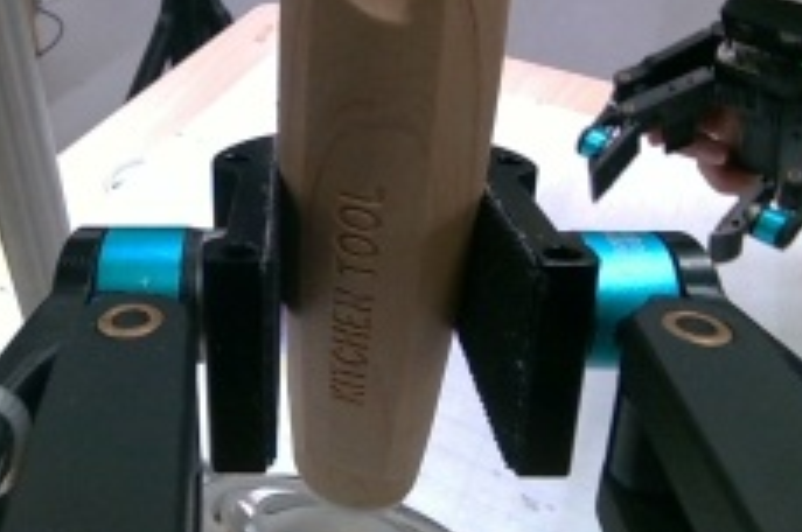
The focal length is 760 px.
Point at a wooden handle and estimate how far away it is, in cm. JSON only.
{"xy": [393, 1], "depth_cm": 7.8}
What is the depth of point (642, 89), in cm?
39.1
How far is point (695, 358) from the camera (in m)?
0.06
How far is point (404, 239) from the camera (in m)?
0.09
